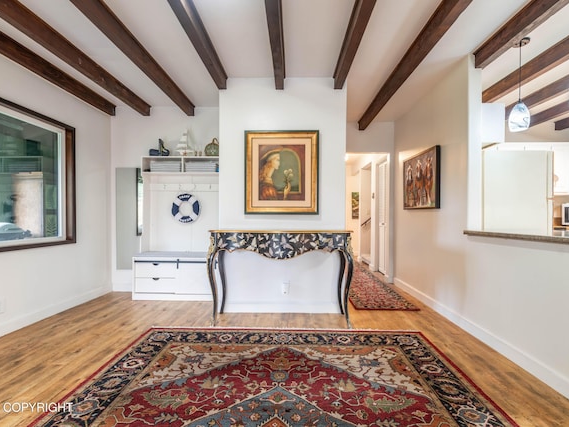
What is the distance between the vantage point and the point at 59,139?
329cm

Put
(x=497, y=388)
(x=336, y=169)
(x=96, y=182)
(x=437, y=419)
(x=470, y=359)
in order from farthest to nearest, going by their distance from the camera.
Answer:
1. (x=96, y=182)
2. (x=336, y=169)
3. (x=470, y=359)
4. (x=497, y=388)
5. (x=437, y=419)

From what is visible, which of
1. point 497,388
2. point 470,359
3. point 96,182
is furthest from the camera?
point 96,182

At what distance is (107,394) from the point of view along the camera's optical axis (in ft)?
5.62

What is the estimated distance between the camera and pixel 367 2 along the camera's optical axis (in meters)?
1.89

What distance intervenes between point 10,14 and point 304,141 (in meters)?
2.48

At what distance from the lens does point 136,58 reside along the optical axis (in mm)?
2575

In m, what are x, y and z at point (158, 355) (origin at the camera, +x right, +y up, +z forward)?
(-0.96, -1.08, 2.19)

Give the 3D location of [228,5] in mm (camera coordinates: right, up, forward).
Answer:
(-402, 1493, 2078)

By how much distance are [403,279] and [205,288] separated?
2811 millimetres

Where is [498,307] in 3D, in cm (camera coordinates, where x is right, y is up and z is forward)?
(173, -76, 235)

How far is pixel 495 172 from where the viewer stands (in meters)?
2.74

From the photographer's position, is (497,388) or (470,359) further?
(470,359)

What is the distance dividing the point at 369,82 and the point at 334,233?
5.91 feet

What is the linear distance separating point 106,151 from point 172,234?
4.73 ft

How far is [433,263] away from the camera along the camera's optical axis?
11.0 ft

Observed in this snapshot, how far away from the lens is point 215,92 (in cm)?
353

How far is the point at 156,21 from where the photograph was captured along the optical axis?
224 cm

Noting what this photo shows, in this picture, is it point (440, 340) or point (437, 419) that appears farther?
point (440, 340)

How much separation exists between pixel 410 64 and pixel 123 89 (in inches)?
123

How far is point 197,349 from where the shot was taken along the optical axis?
2291mm

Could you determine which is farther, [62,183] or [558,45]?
[62,183]

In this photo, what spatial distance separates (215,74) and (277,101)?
701 millimetres
